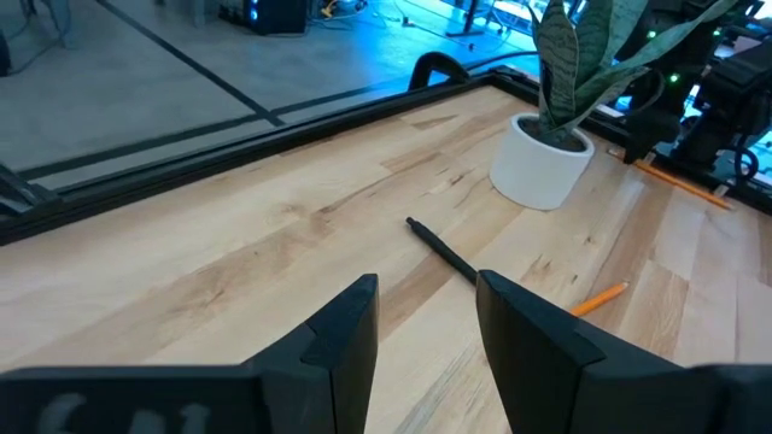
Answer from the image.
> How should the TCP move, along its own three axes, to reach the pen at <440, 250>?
right 3.5 centimeters; down 8.9 centimeters; forward 22.6 centimeters
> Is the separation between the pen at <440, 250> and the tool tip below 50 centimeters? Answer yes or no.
yes
